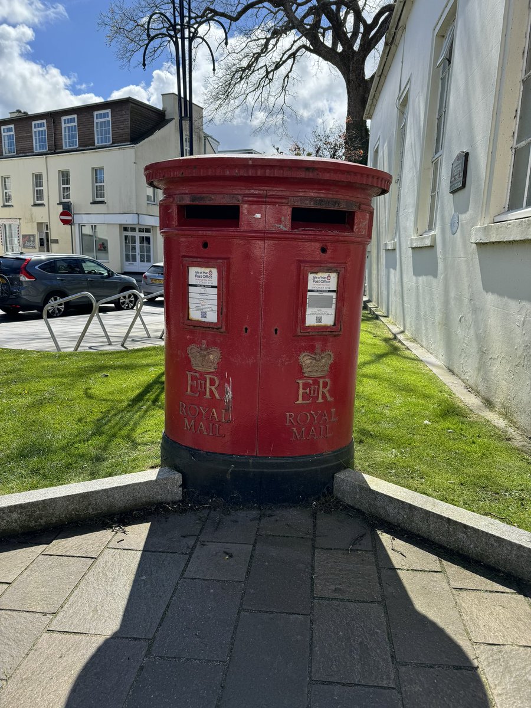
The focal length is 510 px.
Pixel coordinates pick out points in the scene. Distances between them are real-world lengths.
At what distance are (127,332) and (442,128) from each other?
563 centimetres

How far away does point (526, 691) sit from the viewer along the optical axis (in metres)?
1.82

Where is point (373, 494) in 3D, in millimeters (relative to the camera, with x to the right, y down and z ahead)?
(615, 800, 2898)

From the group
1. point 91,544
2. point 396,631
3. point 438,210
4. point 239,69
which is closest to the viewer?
point 396,631

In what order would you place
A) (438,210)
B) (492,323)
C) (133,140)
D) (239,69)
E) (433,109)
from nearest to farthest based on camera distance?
(492,323)
(438,210)
(433,109)
(239,69)
(133,140)

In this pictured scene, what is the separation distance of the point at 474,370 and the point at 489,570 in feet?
9.33

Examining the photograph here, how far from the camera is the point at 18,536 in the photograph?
2.76 metres

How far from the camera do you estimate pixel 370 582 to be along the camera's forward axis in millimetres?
2395

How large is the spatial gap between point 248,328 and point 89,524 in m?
1.41

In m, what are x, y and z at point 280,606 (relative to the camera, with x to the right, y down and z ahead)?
(0.07, 1.10, 2.23)

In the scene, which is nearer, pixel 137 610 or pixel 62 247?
pixel 137 610

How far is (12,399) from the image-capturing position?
4.83 metres

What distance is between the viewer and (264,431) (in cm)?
290

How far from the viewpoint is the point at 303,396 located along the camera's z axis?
2.89 meters

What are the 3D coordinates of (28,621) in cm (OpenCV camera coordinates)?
(-99, 112, 213)

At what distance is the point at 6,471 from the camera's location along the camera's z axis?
3271 mm

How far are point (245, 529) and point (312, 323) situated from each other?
46.8 inches

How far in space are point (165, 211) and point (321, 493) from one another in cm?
188

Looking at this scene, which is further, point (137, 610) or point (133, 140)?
point (133, 140)

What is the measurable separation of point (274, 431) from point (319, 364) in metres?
0.46

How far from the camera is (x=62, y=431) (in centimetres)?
396

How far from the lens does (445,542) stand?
2654 mm

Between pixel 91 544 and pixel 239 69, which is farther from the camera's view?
pixel 239 69
